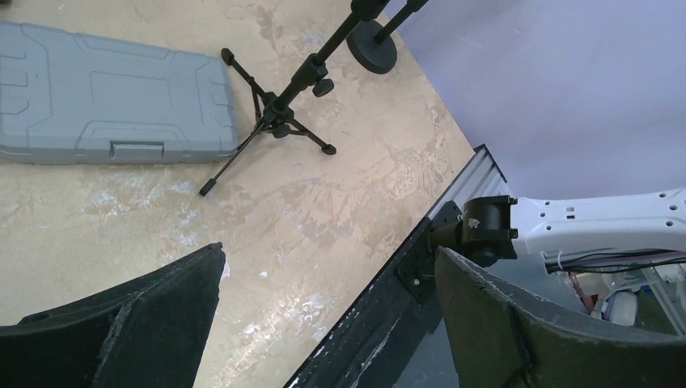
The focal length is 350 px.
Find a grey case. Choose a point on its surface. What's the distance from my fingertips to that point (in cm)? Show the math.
Where the fingertips would meet: at (329, 254), depth: about 14.8 cm
Grey case: at (110, 101), depth: about 31.6 cm
Forward = object depth - fingertip depth = 31.6 - 14.8 = 16.8 cm
Right of the fingertips: about -21.0 cm
Down from the fingertips: about -11.2 cm
Straight-line distance = sqrt(forward^2 + right^2 + down^2) = sqrt(16.8^2 + (-21.0)^2 + (-11.2)^2) = 29.1 cm
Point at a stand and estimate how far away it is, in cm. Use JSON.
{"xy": [275, 117], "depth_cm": 39.2}
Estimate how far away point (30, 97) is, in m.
0.283
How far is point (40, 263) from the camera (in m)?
0.293
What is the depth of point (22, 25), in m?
0.293
